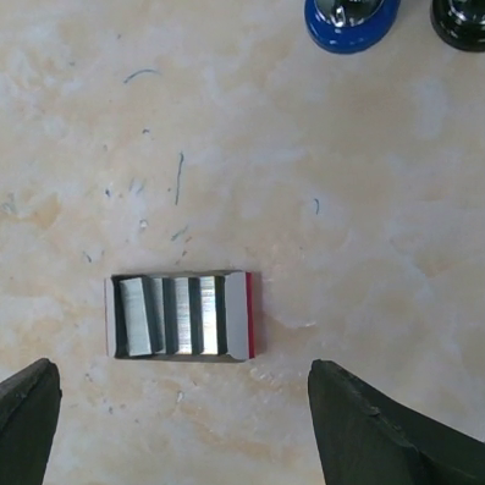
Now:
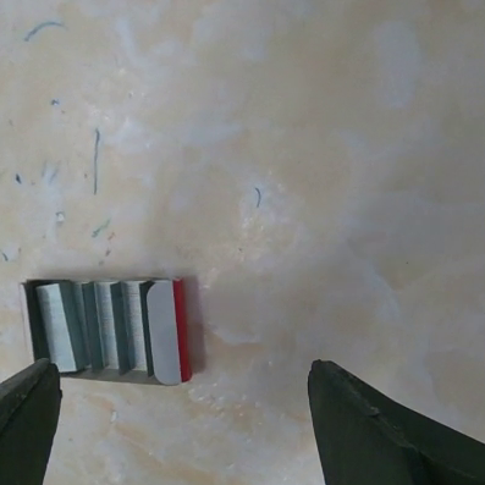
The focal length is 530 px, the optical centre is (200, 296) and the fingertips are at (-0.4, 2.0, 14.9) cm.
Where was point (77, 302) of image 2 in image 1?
[155, 294]
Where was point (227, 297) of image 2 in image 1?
[288, 288]
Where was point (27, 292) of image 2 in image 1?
[112, 285]
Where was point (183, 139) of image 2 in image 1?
[255, 161]
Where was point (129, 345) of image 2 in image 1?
[199, 331]
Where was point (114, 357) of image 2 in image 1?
[186, 342]
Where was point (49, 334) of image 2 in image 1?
[128, 322]
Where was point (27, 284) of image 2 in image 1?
[112, 278]
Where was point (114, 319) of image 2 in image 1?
[189, 308]
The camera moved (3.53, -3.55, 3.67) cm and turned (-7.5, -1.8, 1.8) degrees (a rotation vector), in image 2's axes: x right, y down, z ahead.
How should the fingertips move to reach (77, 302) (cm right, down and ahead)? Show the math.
In image 1: (155, 294)
Lens distortion: small
Corrected for the turn = (155, 294) rotated by (7.5, 1.8, -1.8) degrees = (170, 225)
Disparity in x = 170 - 77 = 93 px
Pixels from centre = 170 - 200 = -30 px
Depth = (focal length * move right - pixels from centre * move ahead) / disparity = (530 * 3.53 - (-30) * 3.67) / 93 = (1870.9 - (-110.1)) / 93 = 1981 / 93 = 21.3 cm
Right of the camera = (x - centre x) * depth / focal length = (77 - 200) * 21.3 / 530 = -4.9 cm
Down from the camera = (y - centre y) * depth / focal length = (302 - 296) * 21.3 / 530 = 0.2 cm
Offset = (right, down, depth) - fingertips = (-4.9, 0.2, 21.3) - (-0.4, 2.0, 14.9) = (-4.5, -1.8, 6.4) cm
Would closing now pinch that exact spot? no
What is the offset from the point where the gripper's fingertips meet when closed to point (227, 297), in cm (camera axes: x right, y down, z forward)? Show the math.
In image 1: (288, 288)
Lens distortion: small
Corrected for the turn = (288, 288) rotated by (7.5, 1.8, -1.8) degrees = (305, 215)
Disparity in y = 215 - 297 = -82 px
Pixels from centre = 215 - 296 = -81 px
Depth = (focal length * move down - pixels from centre * move ahead) / disparity = (530 * (-3.55) - (-81) * 3.67) / (-82) = (-1881.5 - (-297.27)) / (-82) = -1584.23 / (-82) = 19.3 cm
Right of the camera = (x - centre x) * depth / focal length = (227 - 200) * 19.3 / 530 = 1.0 cm
Down from the camera = (y - centre y) * depth / focal length = (297 - 296) * 19.3 / 530 = 0.0 cm
Offset = (right, down, depth) - fingertips = (1.0, 0.0, 19.3) - (-0.4, 2.0, 14.9) = (1.4, -2.0, 4.4) cm
Would closing now pinch that exact spot? no
